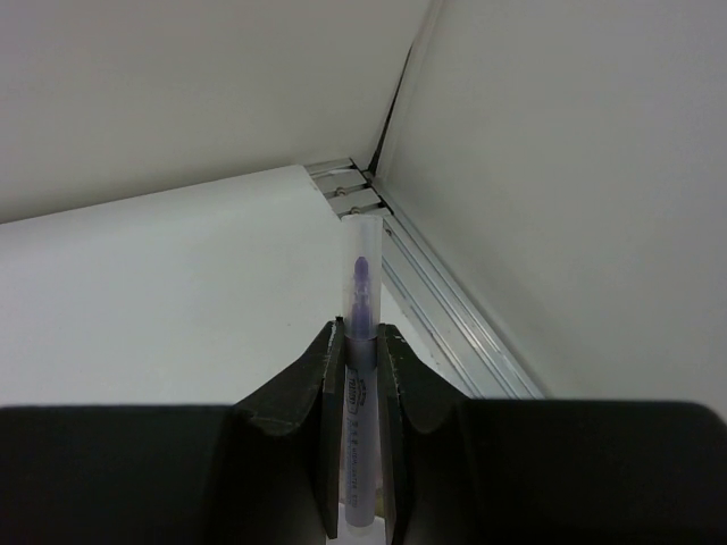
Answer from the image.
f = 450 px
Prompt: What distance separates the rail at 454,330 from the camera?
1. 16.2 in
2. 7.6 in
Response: 1

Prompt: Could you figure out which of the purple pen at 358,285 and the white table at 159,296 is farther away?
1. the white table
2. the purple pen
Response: 1

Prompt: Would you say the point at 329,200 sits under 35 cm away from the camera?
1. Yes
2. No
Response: 2

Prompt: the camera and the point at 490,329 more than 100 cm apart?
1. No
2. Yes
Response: 1

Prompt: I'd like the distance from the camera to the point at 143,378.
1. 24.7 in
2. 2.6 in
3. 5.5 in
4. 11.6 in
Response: 4

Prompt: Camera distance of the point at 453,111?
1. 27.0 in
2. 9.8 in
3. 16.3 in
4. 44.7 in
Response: 3

